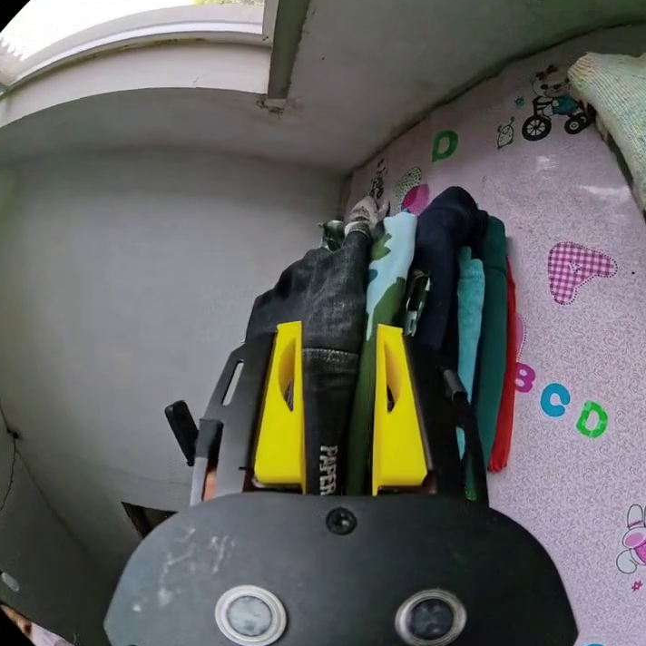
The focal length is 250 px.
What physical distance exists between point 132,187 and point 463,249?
1074mm

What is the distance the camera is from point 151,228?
2.514ft

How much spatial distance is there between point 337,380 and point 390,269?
0.240ft

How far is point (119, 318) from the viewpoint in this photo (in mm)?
811

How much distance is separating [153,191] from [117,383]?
77.7 cm

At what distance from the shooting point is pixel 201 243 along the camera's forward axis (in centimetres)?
82.3

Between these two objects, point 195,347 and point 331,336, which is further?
point 195,347

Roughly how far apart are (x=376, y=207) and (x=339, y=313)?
1.909 feet

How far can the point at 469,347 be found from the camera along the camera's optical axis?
0.612 feet

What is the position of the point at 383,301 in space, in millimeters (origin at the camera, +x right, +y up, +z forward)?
(35, 12, 142)

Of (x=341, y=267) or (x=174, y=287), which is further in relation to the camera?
(x=174, y=287)

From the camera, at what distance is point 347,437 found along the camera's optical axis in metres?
0.134

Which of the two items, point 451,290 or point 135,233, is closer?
point 451,290

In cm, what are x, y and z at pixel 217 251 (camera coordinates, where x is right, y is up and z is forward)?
(-37.9, 25.1, 84.2)

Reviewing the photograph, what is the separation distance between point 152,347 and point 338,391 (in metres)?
0.994

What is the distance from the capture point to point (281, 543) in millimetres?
39

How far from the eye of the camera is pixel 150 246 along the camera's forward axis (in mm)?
782

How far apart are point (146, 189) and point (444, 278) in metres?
1.033

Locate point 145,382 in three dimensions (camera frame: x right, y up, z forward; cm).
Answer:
(-73.1, -24.1, 88.3)

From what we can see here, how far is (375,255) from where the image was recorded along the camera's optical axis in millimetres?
159

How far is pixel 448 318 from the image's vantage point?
0.544 feet
